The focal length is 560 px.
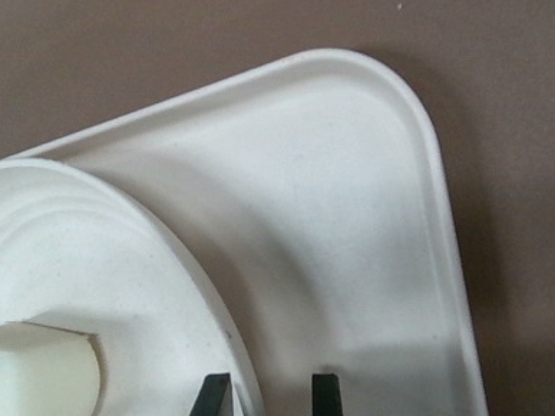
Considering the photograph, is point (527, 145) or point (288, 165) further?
point (288, 165)

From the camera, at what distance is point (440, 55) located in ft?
0.483

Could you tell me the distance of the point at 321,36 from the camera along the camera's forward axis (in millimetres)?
166

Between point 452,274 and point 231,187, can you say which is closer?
point 452,274

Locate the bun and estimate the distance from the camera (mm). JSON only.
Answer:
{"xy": [12, 390], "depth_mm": 182}

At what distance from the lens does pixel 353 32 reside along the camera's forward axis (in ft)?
0.526

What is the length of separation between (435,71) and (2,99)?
7.52 inches

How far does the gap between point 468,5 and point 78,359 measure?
0.563ft

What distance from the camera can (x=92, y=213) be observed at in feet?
0.667

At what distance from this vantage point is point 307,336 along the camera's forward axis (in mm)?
168

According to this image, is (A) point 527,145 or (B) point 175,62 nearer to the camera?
(A) point 527,145

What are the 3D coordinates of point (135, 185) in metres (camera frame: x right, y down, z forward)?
(-0.050, -0.008, 0.199)

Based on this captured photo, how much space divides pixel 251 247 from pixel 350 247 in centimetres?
3.4

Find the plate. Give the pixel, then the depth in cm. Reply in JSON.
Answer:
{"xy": [59, 244], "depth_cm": 21.5}

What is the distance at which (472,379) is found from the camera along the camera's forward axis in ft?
0.465

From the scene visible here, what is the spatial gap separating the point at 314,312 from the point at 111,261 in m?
0.081

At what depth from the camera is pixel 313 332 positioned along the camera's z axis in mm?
167

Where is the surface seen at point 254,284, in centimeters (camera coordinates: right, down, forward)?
(-0.7, 2.4, 17.6)

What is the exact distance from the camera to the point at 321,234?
163 mm

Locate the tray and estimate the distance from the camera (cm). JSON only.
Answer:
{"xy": [331, 215], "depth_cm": 16.1}
